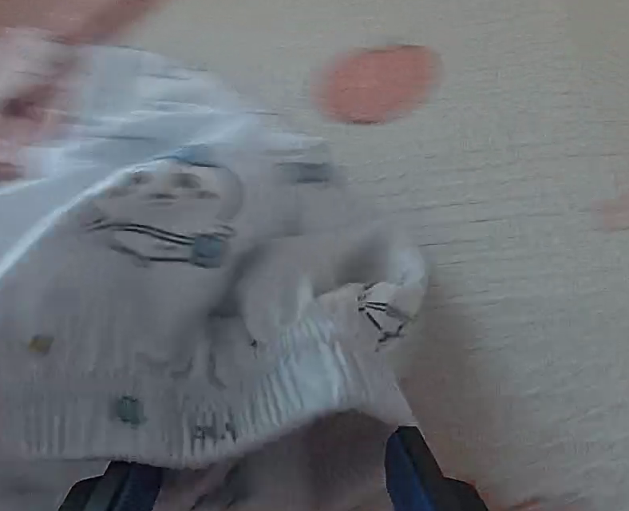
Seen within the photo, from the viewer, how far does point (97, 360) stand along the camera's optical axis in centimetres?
9.1

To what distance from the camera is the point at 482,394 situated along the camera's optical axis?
147 millimetres

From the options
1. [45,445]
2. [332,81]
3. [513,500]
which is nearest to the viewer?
[45,445]

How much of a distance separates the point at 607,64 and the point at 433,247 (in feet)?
0.401

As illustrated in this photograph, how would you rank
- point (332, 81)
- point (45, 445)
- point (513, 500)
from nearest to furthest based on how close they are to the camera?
1. point (45, 445)
2. point (513, 500)
3. point (332, 81)

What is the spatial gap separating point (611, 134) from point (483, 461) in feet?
0.438

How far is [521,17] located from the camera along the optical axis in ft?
0.684

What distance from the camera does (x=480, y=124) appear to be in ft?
0.629

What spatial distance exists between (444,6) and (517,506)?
23.0 centimetres

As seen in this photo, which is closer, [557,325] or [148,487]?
[148,487]

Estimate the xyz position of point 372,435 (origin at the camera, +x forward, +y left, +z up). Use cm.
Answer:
(11.4, -1.5, -4.3)

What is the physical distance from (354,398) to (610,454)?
9.2cm

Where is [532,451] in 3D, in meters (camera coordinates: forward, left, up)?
(0.133, -0.069, -0.058)

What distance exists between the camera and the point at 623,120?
16.7 centimetres

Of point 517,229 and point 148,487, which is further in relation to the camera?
point 517,229

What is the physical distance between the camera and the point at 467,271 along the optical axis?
0.547 feet

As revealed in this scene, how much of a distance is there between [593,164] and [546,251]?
4.3 centimetres

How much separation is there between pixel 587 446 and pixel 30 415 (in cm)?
15.1

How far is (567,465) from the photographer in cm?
12.7

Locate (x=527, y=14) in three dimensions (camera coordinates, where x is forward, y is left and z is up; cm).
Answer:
(20.8, -10.7, 12.2)

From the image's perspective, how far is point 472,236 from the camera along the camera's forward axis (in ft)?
0.562

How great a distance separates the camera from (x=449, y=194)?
18.3cm
